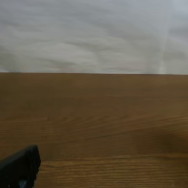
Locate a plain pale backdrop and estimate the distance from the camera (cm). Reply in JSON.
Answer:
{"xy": [111, 31], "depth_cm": 56.9}

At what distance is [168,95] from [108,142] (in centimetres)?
26.9

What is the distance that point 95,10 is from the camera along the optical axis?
539 mm

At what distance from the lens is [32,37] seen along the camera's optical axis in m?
0.585

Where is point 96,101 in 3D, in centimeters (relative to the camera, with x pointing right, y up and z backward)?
(0.8, -2.0, -47.4)

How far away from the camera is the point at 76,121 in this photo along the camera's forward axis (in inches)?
15.64

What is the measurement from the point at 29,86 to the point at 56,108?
0.158 meters

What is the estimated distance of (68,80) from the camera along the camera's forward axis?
593mm

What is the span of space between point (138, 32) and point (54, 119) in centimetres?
39.8

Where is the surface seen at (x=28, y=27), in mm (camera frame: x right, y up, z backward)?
(-203, 210, -570)

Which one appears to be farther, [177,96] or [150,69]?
[150,69]

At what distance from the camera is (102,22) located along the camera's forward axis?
0.556 m

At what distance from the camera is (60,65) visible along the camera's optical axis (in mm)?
632

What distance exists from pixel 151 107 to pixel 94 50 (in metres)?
0.294

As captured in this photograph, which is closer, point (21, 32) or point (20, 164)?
point (20, 164)

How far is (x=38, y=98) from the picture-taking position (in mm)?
489

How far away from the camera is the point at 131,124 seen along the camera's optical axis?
38.4cm
